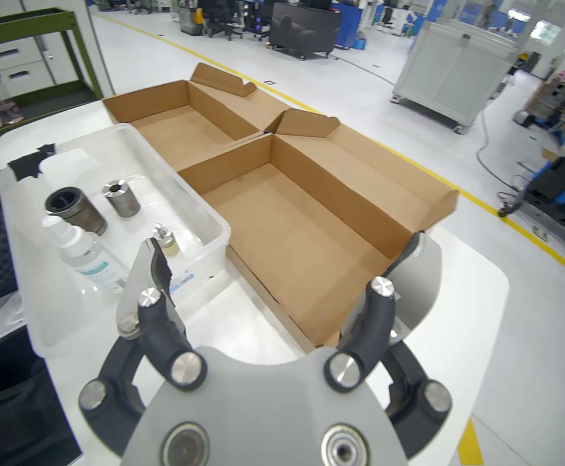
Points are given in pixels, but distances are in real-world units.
The direct distance between pixel (x=478, y=361) and pixel (x=259, y=147) works out to forty-nine centimetres.
Comparing how far pixel (x=329, y=48) and pixel (x=461, y=88) are from the camera, the nearer is pixel (x=461, y=88).
Along the camera's viewing axis, pixel (x=216, y=321) is twenty-seven centimetres out.
Of pixel (x=185, y=188) and pixel (x=259, y=147), the shallower in depth is pixel (x=185, y=188).
The actual distance between pixel (x=216, y=321) and pixel (x=193, y=39) is close to four hundred eighty centimetres.
The distance from pixel (x=185, y=188) to pixel (x=329, y=48) is four hundred sixty-two centimetres.
By my estimate, pixel (x=193, y=39) is three hundred forty-five centimetres from the camera.
Seen from the camera, pixel (x=478, y=361) lies at a depth of twenty-six centimetres.
